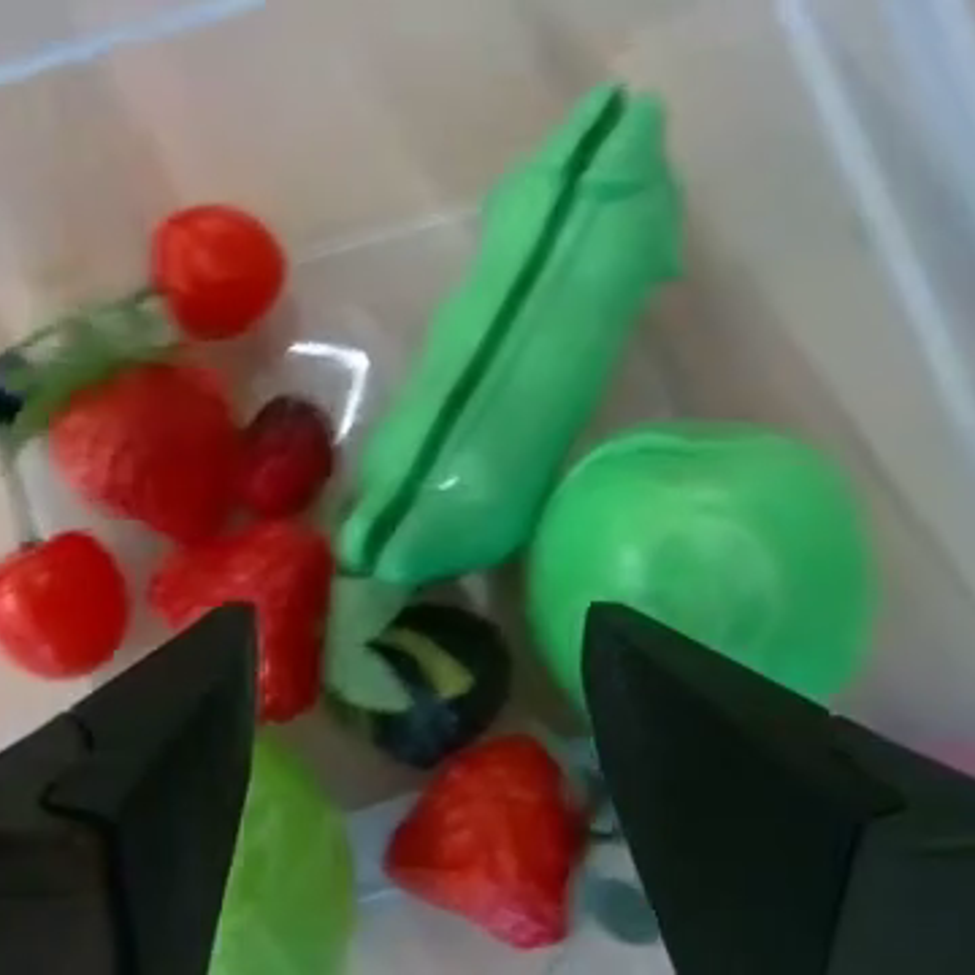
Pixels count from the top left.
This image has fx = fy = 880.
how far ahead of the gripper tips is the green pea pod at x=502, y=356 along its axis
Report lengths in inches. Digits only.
1.6
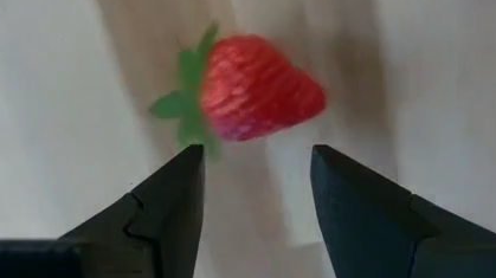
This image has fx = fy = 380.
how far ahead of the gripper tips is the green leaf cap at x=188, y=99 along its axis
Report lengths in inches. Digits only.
1.1
